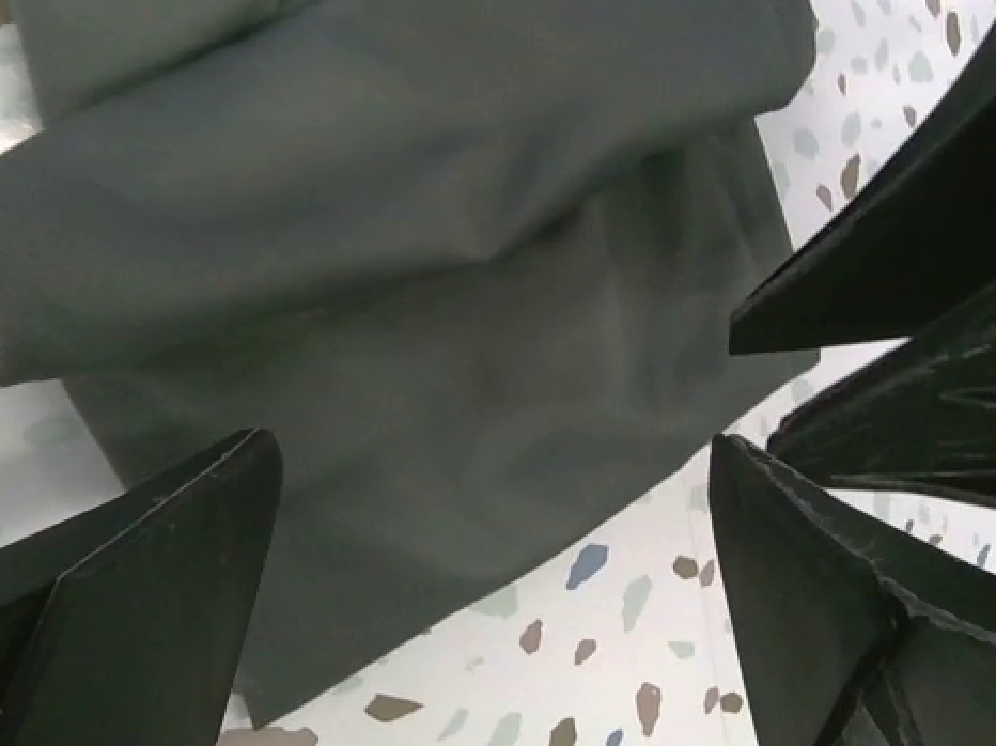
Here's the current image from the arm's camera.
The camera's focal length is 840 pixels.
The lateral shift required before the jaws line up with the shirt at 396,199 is 2.3 centimetres left.
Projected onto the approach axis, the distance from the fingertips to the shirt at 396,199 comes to 6.1 centimetres.
